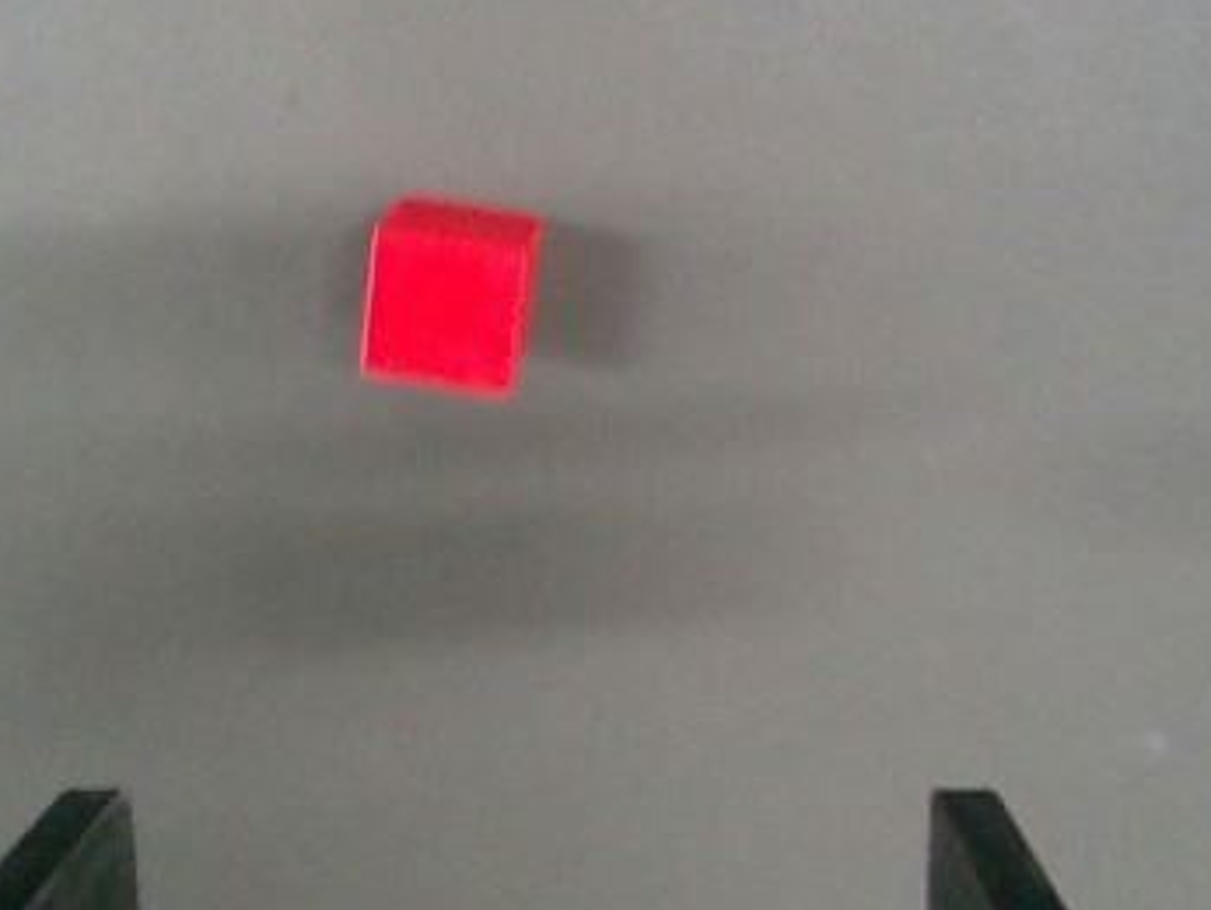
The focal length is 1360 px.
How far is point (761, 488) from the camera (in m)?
0.355
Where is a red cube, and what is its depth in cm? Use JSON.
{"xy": [449, 271], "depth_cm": 31.0}
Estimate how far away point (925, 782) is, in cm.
37.9
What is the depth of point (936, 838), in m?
0.143
